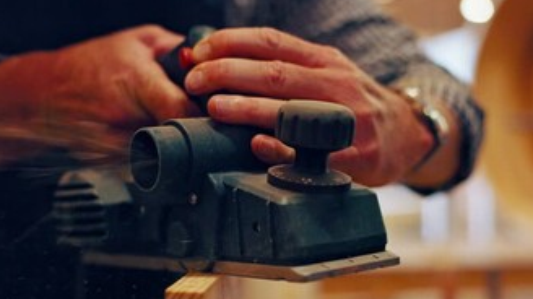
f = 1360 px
gripper aperture needed for the round knob on tool at (312, 145), in cm?
The round knob on tool at (312, 145) measures 5 cm across.
Measure the width of the power tool at (229, 200) from the image. I need it in cm.
The width across the power tool at (229, 200) works out to 18 cm.
What's the 3D distance the power tool at (229, 200) to the round knob on tool at (312, 145), in cm?
The power tool at (229, 200) and the round knob on tool at (312, 145) sit about 8 cm from each other.
Depth of the power tool at (229, 200) from the viewer, in cm?
The depth of the power tool at (229, 200) is 100 cm.
